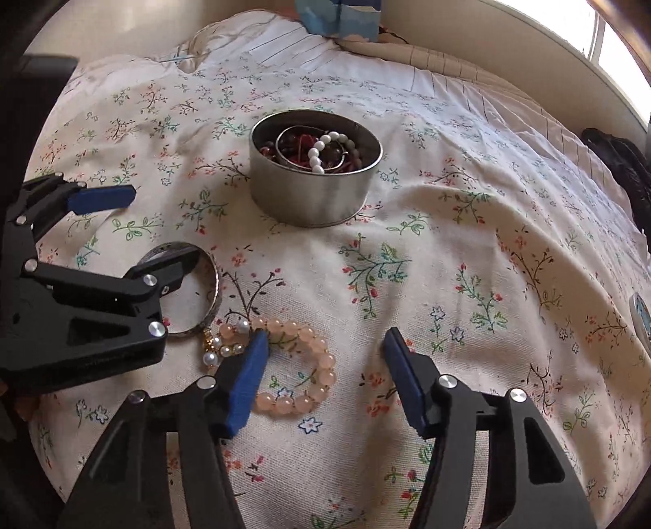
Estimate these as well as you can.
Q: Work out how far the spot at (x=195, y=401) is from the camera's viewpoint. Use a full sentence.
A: The range from the camera to the spot at (x=195, y=401) is 6.4cm.
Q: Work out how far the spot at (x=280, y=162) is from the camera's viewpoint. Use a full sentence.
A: The range from the camera to the spot at (x=280, y=162) is 17.3cm.
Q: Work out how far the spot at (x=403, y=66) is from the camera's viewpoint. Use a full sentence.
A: The range from the camera to the spot at (x=403, y=66) is 52.9cm.
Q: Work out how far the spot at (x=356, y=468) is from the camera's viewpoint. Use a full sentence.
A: The range from the camera to the spot at (x=356, y=468) is 7.7cm.
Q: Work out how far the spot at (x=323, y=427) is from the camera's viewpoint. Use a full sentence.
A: The range from the camera to the spot at (x=323, y=427) is 9.1cm.
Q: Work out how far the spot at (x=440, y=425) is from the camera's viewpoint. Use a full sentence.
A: The range from the camera to the spot at (x=440, y=425) is 6.0cm.
